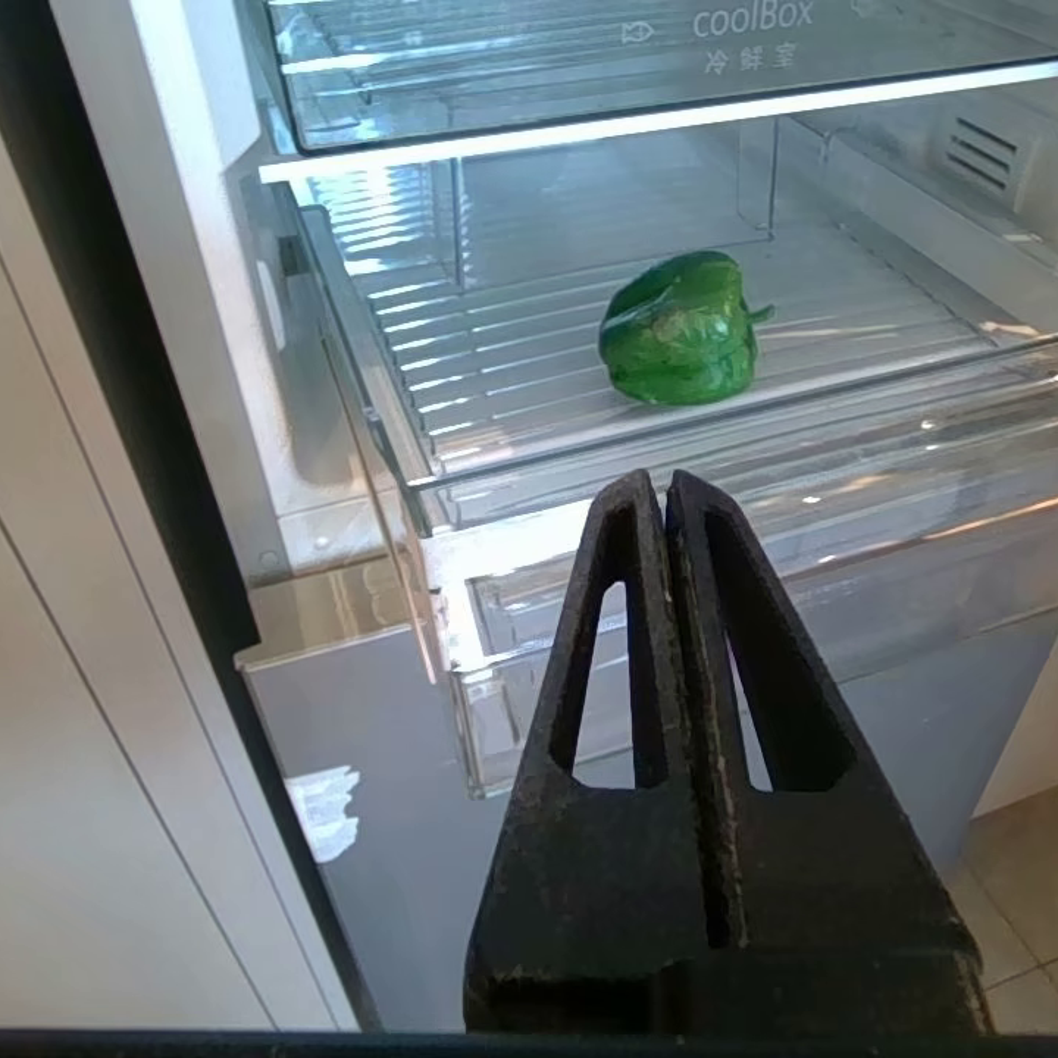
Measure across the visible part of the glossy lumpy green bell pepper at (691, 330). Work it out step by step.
True span ≈ 8.8 cm
Edges: (609, 307), (759, 349)
Span in pixels = √((759 − 609)² + (349 − 307)²) = 156 px
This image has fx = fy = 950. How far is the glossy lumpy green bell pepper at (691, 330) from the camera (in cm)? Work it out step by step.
Depth = focal length × true span ÷ span in pixels = 950 × 8.8 ÷ 156 = 53.6 cm
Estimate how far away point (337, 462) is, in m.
0.518
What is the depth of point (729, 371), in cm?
51.9
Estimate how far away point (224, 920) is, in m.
0.714
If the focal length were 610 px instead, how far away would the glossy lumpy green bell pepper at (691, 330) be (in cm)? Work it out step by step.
Depth = focal length × true span ÷ span in pixels = 610 × 8.8 ÷ 156 = 34.4 cm
